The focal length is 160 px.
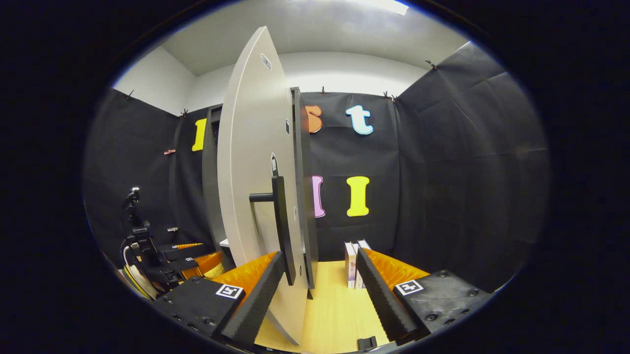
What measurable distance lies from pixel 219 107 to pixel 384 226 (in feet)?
4.28

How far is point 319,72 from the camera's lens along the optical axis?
116.8 centimetres

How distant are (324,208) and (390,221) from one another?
517 mm

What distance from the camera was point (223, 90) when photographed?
106.8cm

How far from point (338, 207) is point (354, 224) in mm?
188

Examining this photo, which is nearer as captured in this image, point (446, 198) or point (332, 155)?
point (446, 198)

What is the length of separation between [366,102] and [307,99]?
49.5 cm

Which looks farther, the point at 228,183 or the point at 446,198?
the point at 446,198

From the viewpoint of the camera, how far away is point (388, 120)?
1109mm

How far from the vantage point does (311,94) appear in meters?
1.11

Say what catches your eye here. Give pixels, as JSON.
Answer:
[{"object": "light wooden table", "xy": [334, 304]}, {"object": "door", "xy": [251, 172]}]

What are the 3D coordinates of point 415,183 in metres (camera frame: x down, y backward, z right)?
(0.021, -0.921, 0.672)

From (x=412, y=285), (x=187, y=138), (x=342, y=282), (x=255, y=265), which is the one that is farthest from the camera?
(x=187, y=138)

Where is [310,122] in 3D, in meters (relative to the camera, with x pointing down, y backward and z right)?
(-0.482, -1.070, -0.041)

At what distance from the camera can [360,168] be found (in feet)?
3.54

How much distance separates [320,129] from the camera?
3.559ft

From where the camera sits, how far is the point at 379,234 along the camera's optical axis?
1.06 meters

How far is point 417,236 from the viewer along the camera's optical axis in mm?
831
